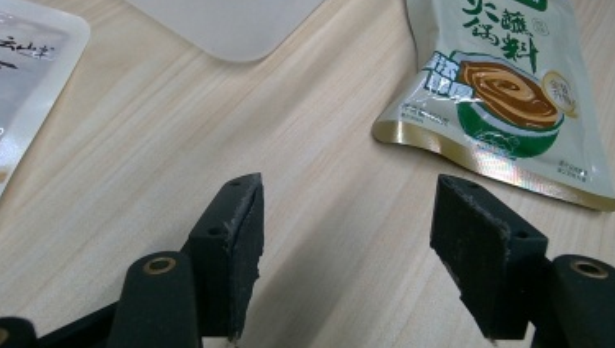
By my estimate, the green sauce pouch @ <499, 81> is eighteen centimetres from the camera.
The straight-line distance between the green sauce pouch @ <499, 81> and the spot at <266, 347> is sixteen centimetres.
The spot at <236, 97> and the spot at <358, 312> differ in depth, and the closer of them is the spot at <358, 312>.
Measured from the camera, the spot at <523, 18> is twenty-one centimetres away.
The depth at the spot at <48, 271> is twelve centimetres.
The distance between the camera and the spot at <266, 347> comes out to twelve centimetres.
The camera is separated from the spot at <133, 301> by six centimetres.
The spot at <569, 28> sits twenty-three centimetres from the camera.
